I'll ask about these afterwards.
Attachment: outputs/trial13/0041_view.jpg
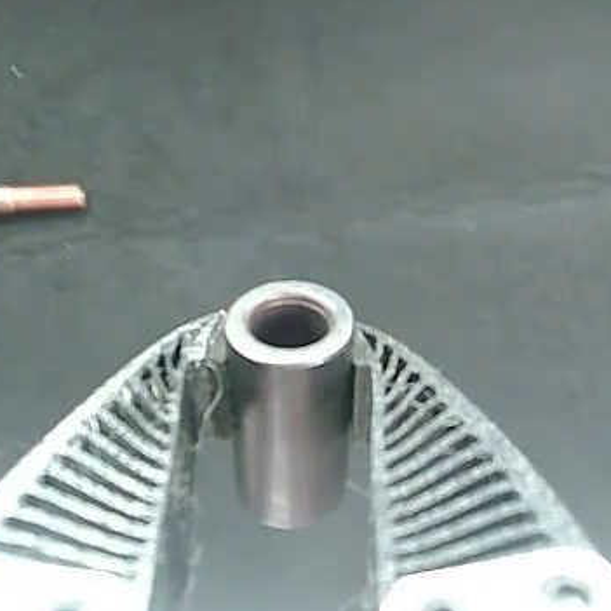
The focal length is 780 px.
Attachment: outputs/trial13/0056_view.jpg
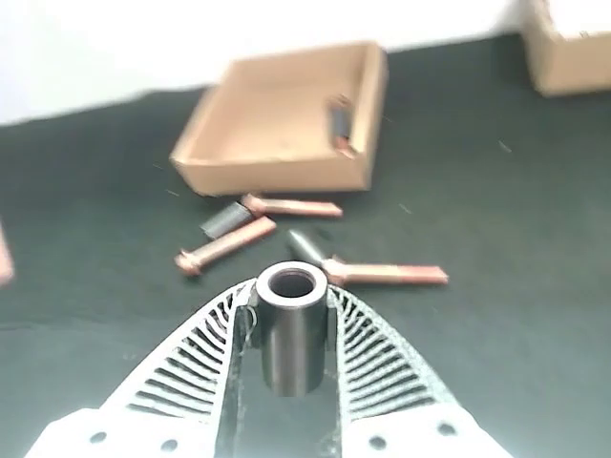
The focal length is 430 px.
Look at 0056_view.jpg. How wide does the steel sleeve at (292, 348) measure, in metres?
About 0.020 metres, judging by the image.
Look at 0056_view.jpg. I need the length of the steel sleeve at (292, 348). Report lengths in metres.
Somewhere around 0.043 metres.
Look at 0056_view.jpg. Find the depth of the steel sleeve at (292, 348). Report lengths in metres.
The steel sleeve at (292, 348) sits about 0.125 metres away.
